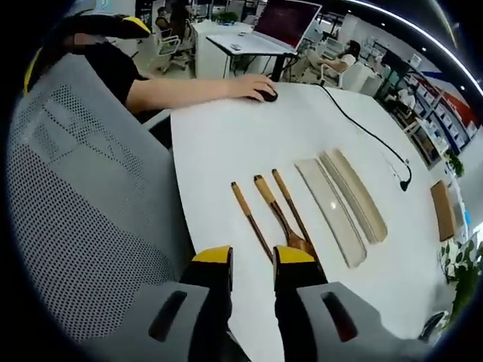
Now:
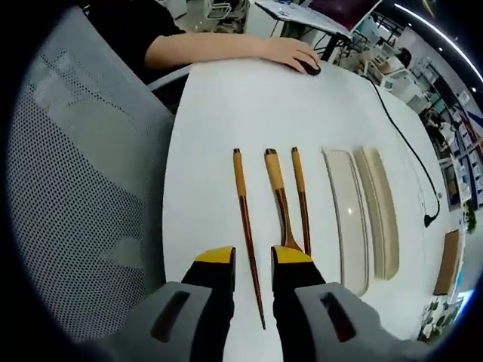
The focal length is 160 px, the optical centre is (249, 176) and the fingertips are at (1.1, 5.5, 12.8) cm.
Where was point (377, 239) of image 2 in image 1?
[359, 215]
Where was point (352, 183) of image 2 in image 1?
[324, 180]
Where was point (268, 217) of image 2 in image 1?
[271, 224]
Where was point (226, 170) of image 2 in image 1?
[230, 200]
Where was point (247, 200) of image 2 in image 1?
[253, 217]
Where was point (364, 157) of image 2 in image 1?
[328, 159]
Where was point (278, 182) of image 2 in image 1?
[270, 197]
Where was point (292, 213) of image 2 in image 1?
[287, 216]
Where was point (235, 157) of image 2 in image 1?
[233, 188]
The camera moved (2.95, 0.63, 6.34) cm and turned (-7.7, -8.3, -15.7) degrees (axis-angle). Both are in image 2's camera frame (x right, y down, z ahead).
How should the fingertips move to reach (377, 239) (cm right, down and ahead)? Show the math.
Same point in image 1: (359, 215)
Lens distortion: too large to triangulate
Estimated depth ~ 17.9 cm
Right of the camera ~ 20.5 cm
Down from the camera ~ 10.2 cm
From the fingertips = (right, down, depth) - fingertips = (20.5, 10.2, 17.9) - (1.1, 5.5, 12.8) = (19.4, 4.7, 5.1) cm
Between the fingers? no
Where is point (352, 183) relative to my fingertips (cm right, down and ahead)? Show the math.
Same point in image 1: (324, 180)
Lens distortion: too large to triangulate
Estimated depth ~ 21.4 cm
Right of the camera ~ 16.2 cm
Down from the camera ~ 1.2 cm
From the fingertips = (right, down, depth) - fingertips = (16.2, 1.2, 21.4) - (1.1, 5.5, 12.8) = (15.1, -4.3, 8.6) cm
Between the fingers? no
